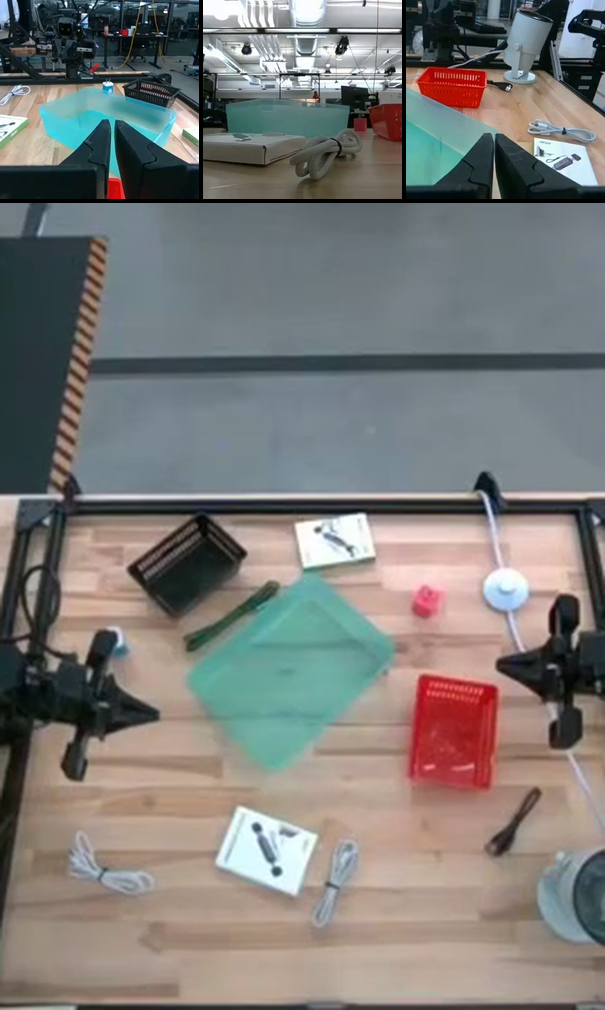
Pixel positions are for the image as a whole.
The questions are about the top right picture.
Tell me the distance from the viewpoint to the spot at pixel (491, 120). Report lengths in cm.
about 43.9 centimetres
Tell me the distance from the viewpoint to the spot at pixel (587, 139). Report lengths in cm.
about 40.7 centimetres
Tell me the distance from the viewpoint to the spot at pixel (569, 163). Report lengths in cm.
about 33.6 centimetres
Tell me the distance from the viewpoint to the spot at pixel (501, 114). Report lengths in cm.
about 47.0 centimetres
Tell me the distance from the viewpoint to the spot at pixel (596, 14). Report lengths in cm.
about 82.0 centimetres
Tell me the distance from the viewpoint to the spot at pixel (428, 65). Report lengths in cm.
about 67.9 centimetres
